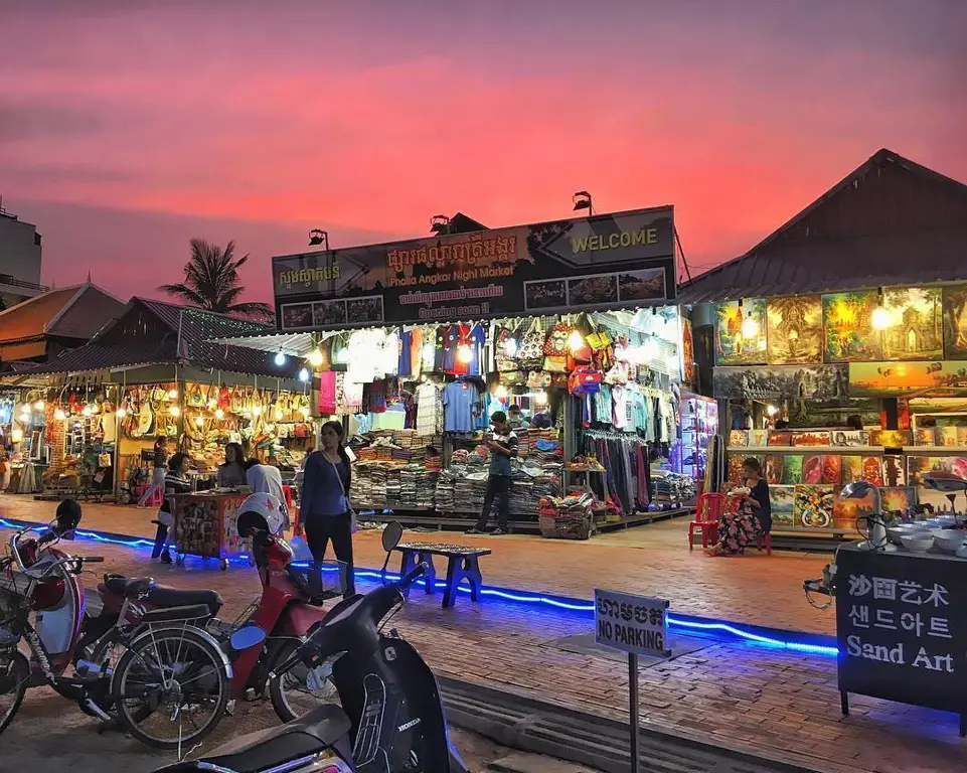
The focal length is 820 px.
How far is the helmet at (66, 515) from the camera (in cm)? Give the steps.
Edges: (68, 497), (68, 538)
Physical span ≈ 28.7 cm
Span in the image = 538 − 497 = 41 px
Distance from the camera = focal length × physical span / span in the image = 820 × 28.7 / 41 = 574.0 cm
